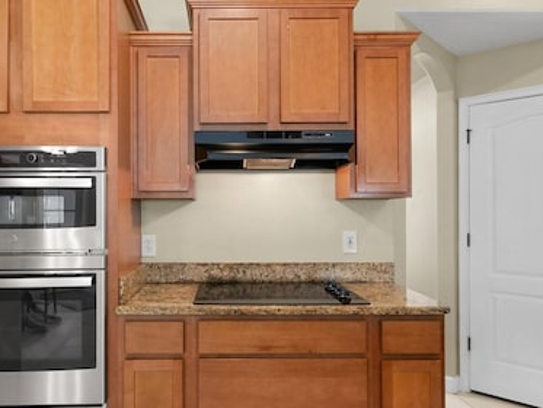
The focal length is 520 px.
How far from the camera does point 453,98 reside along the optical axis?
12.9ft

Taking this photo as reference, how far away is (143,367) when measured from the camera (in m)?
2.17

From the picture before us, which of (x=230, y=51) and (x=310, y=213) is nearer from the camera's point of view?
(x=230, y=51)

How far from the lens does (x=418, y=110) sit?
4364 mm

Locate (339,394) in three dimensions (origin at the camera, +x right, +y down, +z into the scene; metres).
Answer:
(0.29, 0.81, 2.21)

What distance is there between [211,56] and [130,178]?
28.0 inches

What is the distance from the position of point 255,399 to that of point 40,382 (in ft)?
2.97

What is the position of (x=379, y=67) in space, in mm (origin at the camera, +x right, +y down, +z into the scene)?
(536, -681, 2650)

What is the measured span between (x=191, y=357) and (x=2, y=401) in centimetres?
80

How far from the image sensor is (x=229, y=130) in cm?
250

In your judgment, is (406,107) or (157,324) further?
(406,107)

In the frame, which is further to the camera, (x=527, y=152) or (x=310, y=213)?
(x=527, y=152)

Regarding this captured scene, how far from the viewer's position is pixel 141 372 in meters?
2.17

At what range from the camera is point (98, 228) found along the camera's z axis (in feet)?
7.05

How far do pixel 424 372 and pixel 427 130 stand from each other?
242cm

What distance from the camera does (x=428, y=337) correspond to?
2231 millimetres

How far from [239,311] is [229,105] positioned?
98 cm

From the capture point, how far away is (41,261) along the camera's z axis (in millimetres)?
2113

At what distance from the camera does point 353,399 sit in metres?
2.21

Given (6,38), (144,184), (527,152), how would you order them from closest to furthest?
(6,38) → (144,184) → (527,152)

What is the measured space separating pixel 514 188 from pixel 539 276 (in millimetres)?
612

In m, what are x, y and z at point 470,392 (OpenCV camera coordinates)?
(1.47, 1.39, 3.87)

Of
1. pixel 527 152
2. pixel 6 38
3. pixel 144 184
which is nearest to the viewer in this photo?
pixel 6 38
